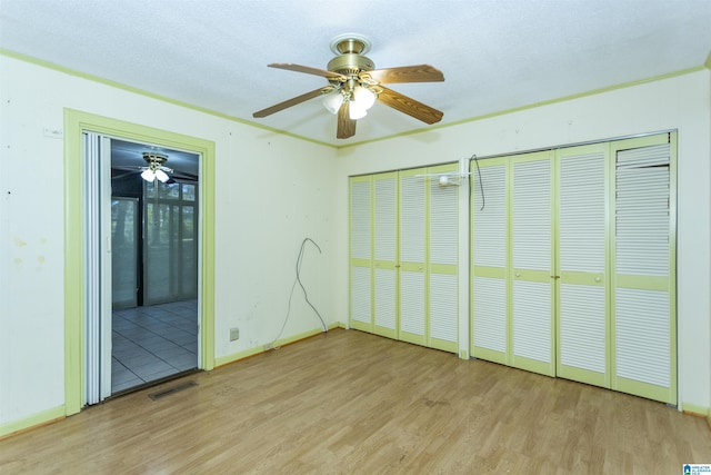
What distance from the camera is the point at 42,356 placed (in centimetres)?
233

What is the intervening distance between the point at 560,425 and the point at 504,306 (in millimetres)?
1190

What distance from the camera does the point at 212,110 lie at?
10.7 feet

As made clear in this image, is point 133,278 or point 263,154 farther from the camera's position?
point 133,278

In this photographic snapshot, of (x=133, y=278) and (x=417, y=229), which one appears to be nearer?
(x=417, y=229)

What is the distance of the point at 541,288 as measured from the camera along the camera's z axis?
3.12 m

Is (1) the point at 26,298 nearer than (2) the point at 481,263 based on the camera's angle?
Yes

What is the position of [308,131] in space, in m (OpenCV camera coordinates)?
(-0.56, -1.24, 3.94)

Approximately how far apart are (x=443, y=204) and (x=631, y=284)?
5.82 feet

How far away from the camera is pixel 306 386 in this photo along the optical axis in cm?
293

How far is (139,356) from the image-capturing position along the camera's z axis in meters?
3.55

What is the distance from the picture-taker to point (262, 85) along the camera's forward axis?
105 inches

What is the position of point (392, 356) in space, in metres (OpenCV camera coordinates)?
(0.40, 1.29, 3.62)

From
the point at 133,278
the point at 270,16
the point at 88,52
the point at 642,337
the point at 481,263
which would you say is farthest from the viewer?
the point at 133,278

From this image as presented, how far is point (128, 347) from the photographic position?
382cm

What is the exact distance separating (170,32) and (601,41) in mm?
2608

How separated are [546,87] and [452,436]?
9.01 ft

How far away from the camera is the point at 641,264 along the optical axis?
2.67 metres

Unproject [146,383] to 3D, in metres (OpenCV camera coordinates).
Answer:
(-1.84, 1.28, 2.94)

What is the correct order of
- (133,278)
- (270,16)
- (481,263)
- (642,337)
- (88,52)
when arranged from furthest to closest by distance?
(133,278) > (481,263) > (642,337) > (88,52) > (270,16)

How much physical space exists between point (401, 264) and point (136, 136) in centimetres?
296

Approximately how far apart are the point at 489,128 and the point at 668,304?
6.83 feet

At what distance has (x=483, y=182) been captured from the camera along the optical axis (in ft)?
11.3
